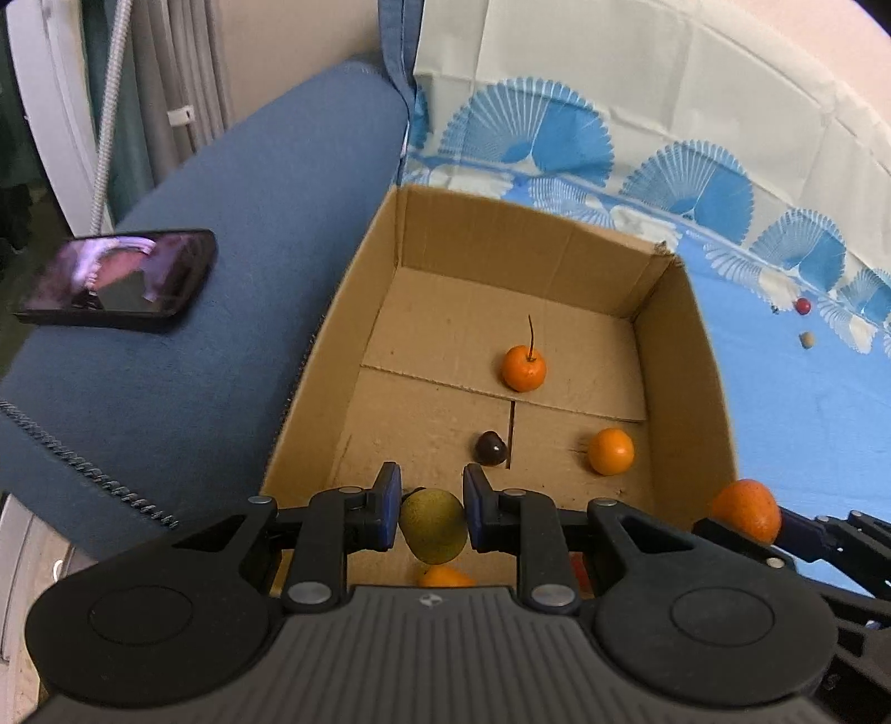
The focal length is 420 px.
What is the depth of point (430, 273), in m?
0.421
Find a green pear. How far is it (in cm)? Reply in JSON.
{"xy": [435, 527], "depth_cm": 12.5}
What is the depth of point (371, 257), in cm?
31.4
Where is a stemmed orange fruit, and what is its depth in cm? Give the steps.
Position in the image: (523, 367)
Edge pixels: (501, 363), (537, 351)
Size in pixels = √((537 - 501)² + (363 - 351)²) = 38 px
Actual size ≈ 3.2 cm
Distance = focal length · actual size / size in pixels = 420 · 3.2 / 38 = 35.4 cm
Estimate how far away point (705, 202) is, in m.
0.549
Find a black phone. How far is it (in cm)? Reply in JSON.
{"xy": [120, 278], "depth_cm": 19.6}
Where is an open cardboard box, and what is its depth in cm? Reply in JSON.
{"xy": [691, 356], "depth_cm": 30.0}
